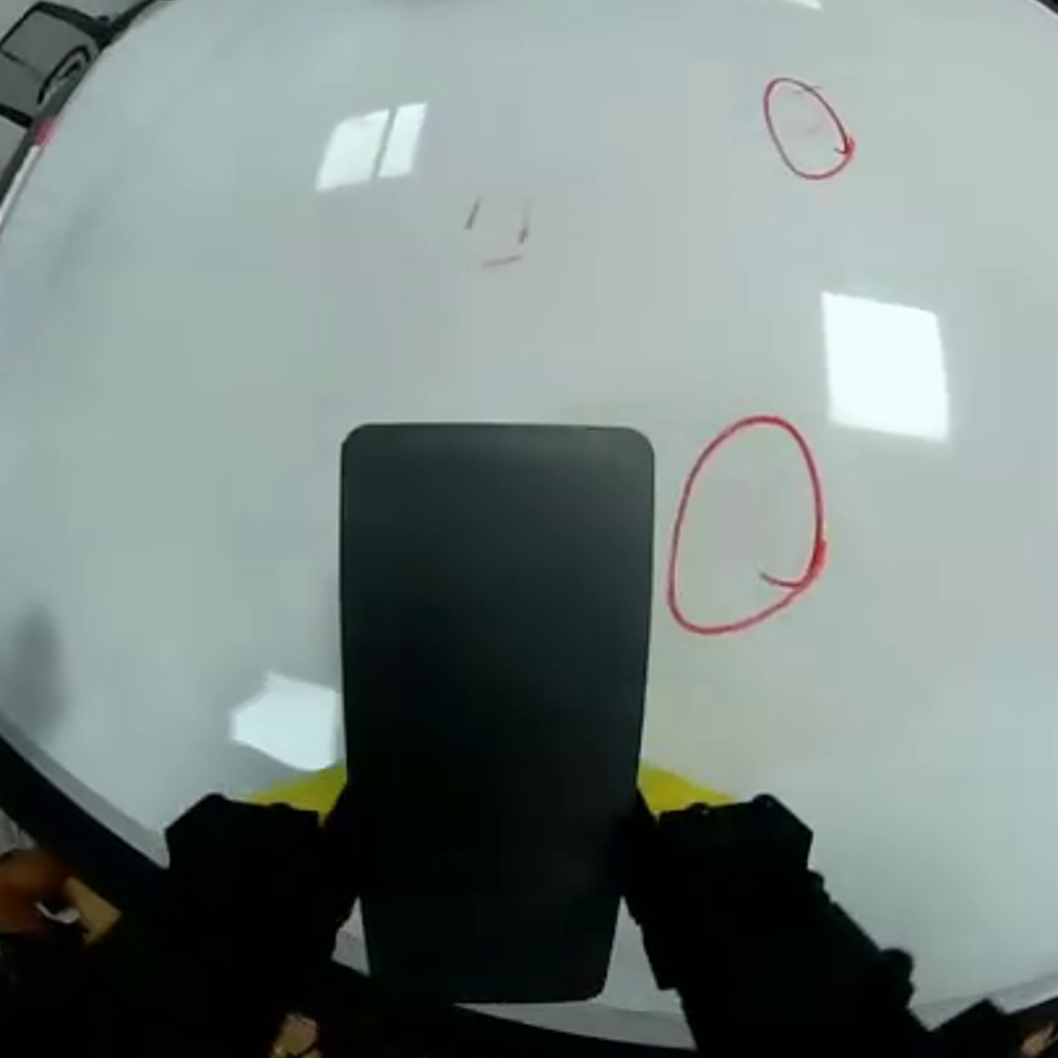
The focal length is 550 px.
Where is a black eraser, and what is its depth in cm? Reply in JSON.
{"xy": [493, 639], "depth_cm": 8.2}
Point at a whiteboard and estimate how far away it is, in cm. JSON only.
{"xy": [256, 329], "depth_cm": 15.8}
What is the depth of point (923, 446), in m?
0.10
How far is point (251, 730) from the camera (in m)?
0.15
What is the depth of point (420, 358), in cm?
14.2
